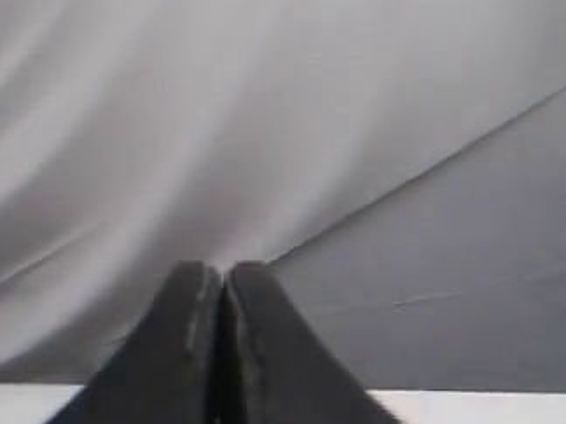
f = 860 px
distance from camera to the spot at pixel <498, 84>? Measure in m. A rough figure will do.
about 1.1 metres
camera to the spot at pixel <554, 287> distance pls
Measure in m. A rough figure will do.
about 1.2 metres
Depth-wise, which is further back, the spot at pixel <152, 25> or the spot at pixel <65, 290>?
the spot at pixel <65, 290>
